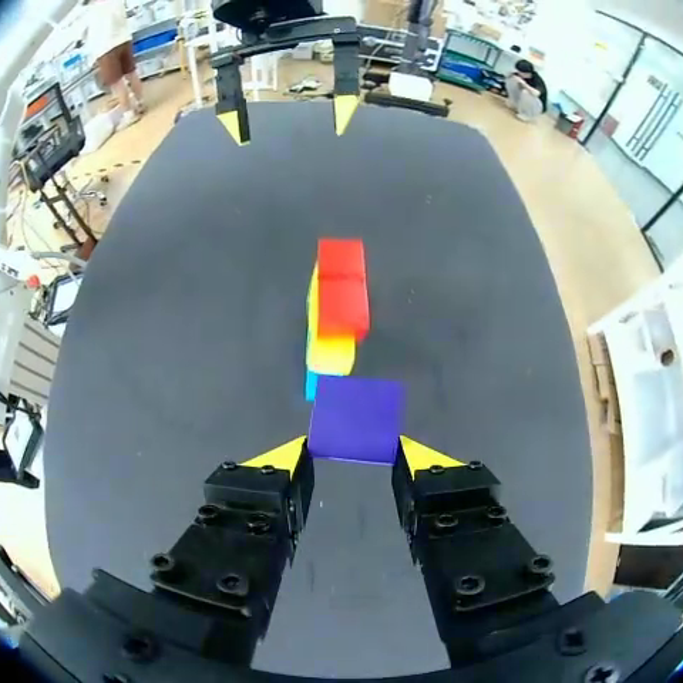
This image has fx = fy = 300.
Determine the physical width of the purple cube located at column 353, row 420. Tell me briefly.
I'd put it at 3.0 cm.
